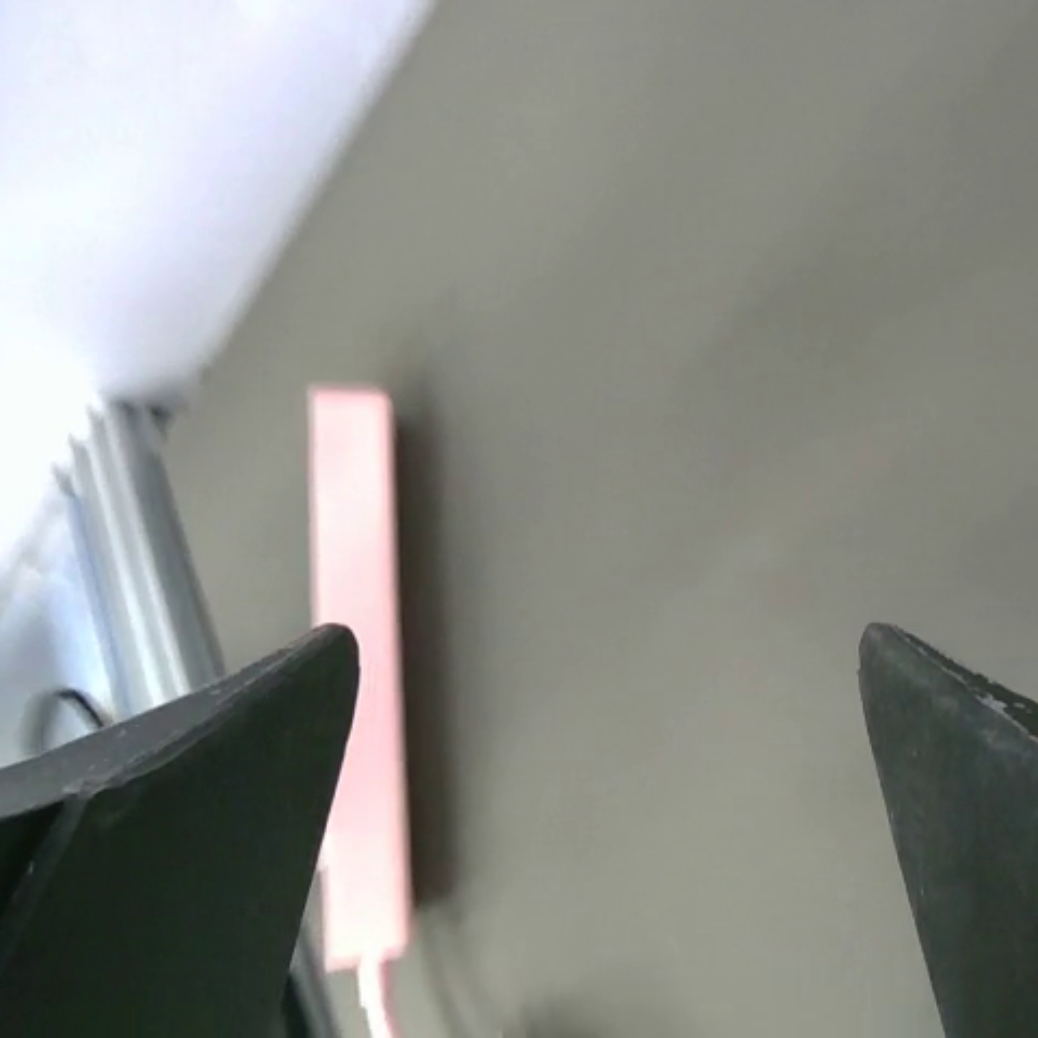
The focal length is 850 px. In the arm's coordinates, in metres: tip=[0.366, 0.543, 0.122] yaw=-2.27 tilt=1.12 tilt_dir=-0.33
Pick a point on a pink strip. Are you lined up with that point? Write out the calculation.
Pink strip: pixel (366, 896)
Where the gripper would land if it went straight down: (821, 638)
Error right in the picture ≈ -0.157 m
Error up in the picture ≈ -0.089 m
Picture right, in the arm's axes = (cos(yaw), sin(yaw)) = (cos(-2.27), sin(-2.27)) = (-0.644, -0.765)
Picture up, in the arm's axes = (-sin(yaw), cos(yaw)) = (0.765, -0.644)
Move = error right * picture right + error up * picture up = -0.157 * (-0.644, -0.765) + (-0.089) * (0.765, -0.644) = (0.033, 0.177) m
Goal = tip + move = (0.366, 0.543) + (0.033, 0.177) = (0.399, 0.720) m
Length of the move = sqrt(0.033^2 + 0.177^2) = 0.180 m
Lined up (within 0.02 m)? 0.180 >= 0.02, so no
